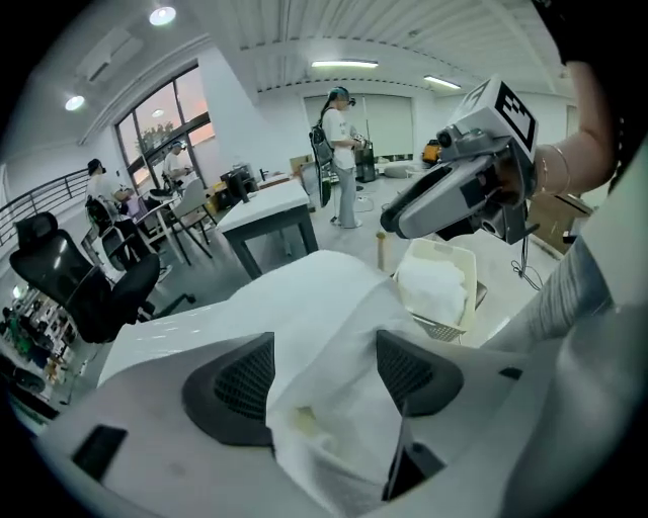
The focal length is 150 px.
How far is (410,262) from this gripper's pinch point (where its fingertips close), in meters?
0.519

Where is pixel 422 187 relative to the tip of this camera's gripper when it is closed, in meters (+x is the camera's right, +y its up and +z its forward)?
(0.097, 0.132, 0.035)

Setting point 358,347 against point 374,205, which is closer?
point 358,347

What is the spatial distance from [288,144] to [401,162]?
3491 millimetres

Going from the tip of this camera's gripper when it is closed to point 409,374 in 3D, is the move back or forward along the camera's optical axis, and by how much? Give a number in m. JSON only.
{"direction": "back", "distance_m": 0.056}

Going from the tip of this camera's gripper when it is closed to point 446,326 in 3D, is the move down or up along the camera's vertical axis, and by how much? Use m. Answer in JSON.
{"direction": "down", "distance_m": 0.117}

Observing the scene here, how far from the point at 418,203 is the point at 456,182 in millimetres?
33

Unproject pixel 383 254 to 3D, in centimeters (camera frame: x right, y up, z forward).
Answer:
(20.0, 1.5, 53.8)

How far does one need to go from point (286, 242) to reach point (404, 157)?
211.23 inches

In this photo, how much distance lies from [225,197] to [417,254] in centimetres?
437.0

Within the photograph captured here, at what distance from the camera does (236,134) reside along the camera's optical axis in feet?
9.312

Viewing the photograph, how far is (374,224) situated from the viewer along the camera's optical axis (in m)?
1.936

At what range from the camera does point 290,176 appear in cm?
351.3

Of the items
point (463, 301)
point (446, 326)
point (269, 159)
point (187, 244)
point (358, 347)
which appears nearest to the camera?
point (358, 347)

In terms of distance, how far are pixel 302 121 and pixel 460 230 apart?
4.638m

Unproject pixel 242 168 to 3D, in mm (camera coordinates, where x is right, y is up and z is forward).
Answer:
(-1837, 1936, 2755)

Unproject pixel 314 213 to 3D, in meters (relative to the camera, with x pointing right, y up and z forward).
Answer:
(-0.238, 0.769, 2.573)

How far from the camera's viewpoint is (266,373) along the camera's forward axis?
67 millimetres

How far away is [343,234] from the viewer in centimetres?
185.7

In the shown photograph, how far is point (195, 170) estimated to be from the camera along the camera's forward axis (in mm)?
3182

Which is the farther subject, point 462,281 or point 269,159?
point 269,159

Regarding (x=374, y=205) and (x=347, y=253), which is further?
(x=374, y=205)

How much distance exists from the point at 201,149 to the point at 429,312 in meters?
5.511

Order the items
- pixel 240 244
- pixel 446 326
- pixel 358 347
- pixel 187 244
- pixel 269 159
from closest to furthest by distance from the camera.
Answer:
pixel 358 347 → pixel 446 326 → pixel 240 244 → pixel 187 244 → pixel 269 159

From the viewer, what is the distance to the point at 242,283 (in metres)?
1.015

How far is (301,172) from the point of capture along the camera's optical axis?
3493 millimetres

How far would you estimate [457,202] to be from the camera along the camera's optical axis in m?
0.090
